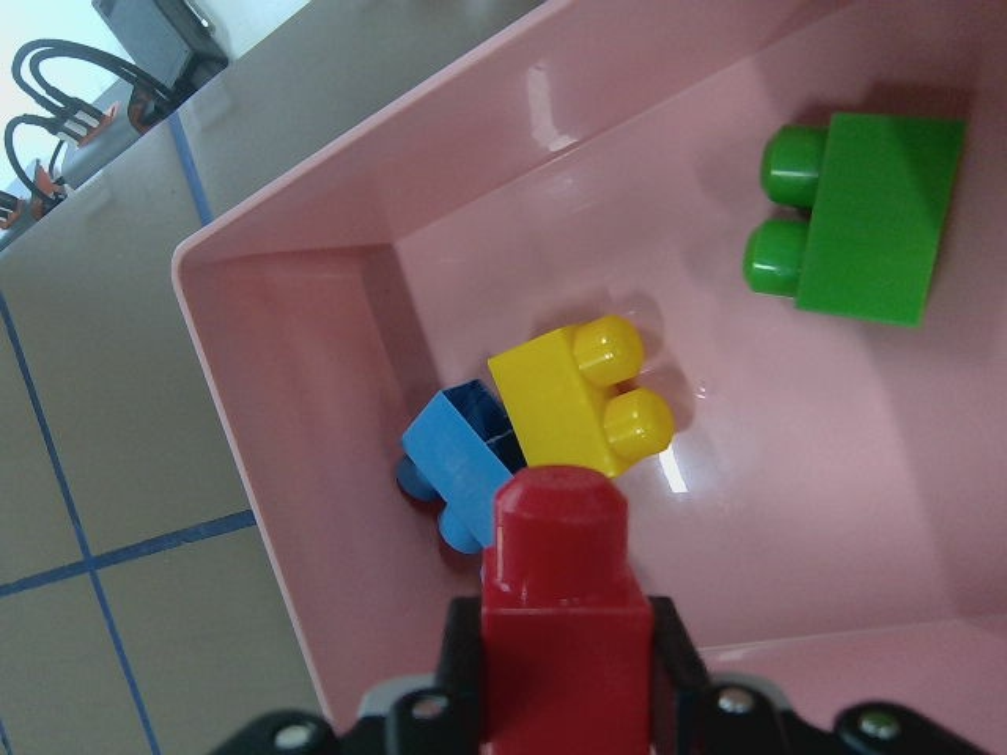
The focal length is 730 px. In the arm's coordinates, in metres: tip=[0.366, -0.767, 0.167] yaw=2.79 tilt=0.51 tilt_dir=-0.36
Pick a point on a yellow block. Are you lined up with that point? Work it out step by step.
Yellow block: pixel (557, 381)
Spot straight below the gripper: (560, 640)
Error right in the picture: about -0.059 m
Error up in the picture: about 0.042 m
Picture right, in the arm's axes = (cos(yaw), sin(yaw)) = (cos(2.79), sin(2.79)) = (-0.939, 0.344)
Picture up, in the arm's axes = (-sin(yaw), cos(yaw)) = (-0.344, -0.939)
Move = error right * picture right + error up * picture up = -0.059 * (-0.939, 0.344) + 0.042 * (-0.344, -0.939) = (0.041, -0.060) m
New position = tip + move = (0.366, -0.767) + (0.041, -0.060) = (0.407, -0.827) m
Distance to move = sqrt(0.041^2 + (-0.060)^2) = 0.073 m
Lined up (within 0.02 m)? 0.073 >= 0.02, so no
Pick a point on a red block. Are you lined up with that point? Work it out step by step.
Red block: pixel (568, 620)
Spot straight below the gripper: (560, 640)
Error right in the picture: about 0.012 m
Error up in the picture: about 0.016 m
Picture right, in the arm's axes = (cos(yaw), sin(yaw)) = (cos(2.79), sin(2.79)) = (-0.939, 0.344)
Picture up, in the arm's axes = (-sin(yaw), cos(yaw)) = (-0.344, -0.939)
Move = error right * picture right + error up * picture up = 0.012 * (-0.939, 0.344) + 0.016 * (-0.344, -0.939) = (-0.017, -0.011) m
New position = tip + move = (0.366, -0.767) + (-0.017, -0.011) = (0.349, -0.778) m
Distance to move = sqrt((-0.017)^2 + (-0.011)^2) = 0.02025 m
Lined up (within 0.02 m)? 0.02025 >= 0.02, so no
